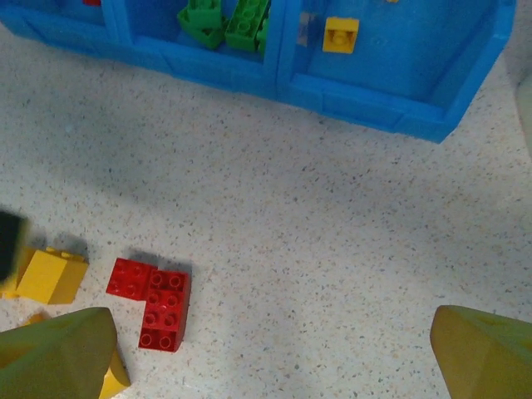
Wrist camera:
To reach the blue tray at (420,62), does the green square brick at (204,16) need to go left or right, judging by the image? Right
Which horizontal direction does the green square brick at (204,16) take toward the large yellow brick at (51,282) in this image, right or left? Left
Going by the picture alone, is the green square brick at (204,16) up or down from the large yellow brick at (51,282)? One word. Up
